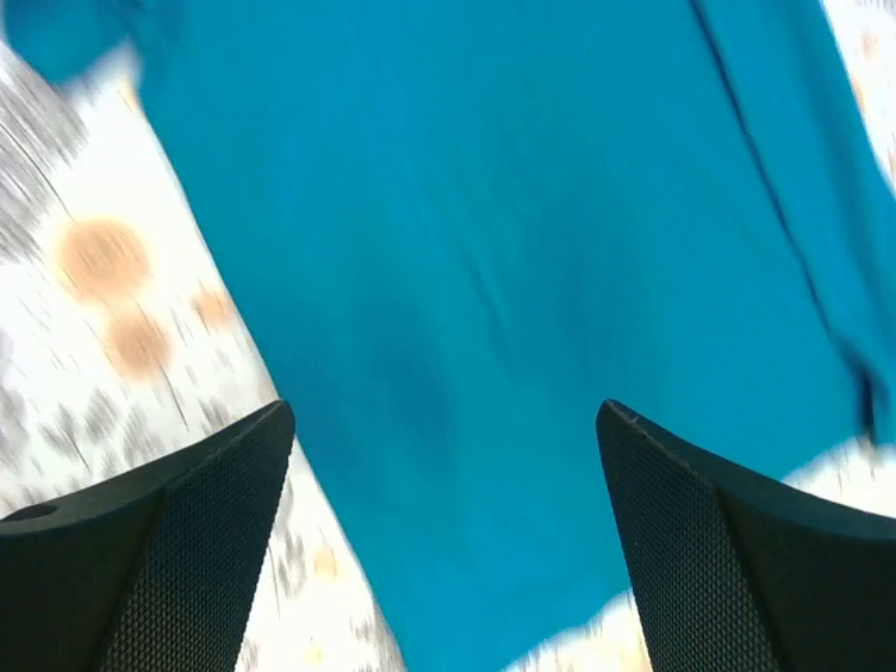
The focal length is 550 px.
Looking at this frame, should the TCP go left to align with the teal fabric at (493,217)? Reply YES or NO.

NO.

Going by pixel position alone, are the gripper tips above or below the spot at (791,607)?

Above.

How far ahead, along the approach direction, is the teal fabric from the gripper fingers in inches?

5.8

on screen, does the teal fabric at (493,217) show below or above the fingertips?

Above.

